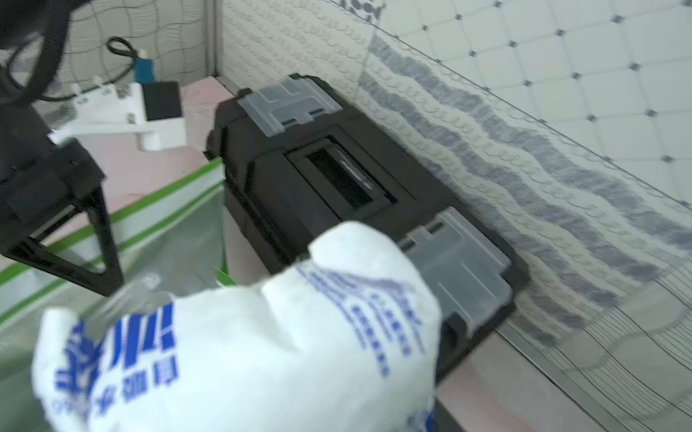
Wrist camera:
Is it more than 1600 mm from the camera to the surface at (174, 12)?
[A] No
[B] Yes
A
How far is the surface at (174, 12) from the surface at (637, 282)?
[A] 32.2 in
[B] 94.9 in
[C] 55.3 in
A
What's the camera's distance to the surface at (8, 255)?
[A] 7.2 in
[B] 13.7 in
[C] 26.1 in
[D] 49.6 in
A
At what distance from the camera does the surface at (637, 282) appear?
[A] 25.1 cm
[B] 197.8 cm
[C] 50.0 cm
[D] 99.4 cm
C
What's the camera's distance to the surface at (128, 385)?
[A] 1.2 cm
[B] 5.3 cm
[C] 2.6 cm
B
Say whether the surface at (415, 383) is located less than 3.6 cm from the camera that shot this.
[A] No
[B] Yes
A
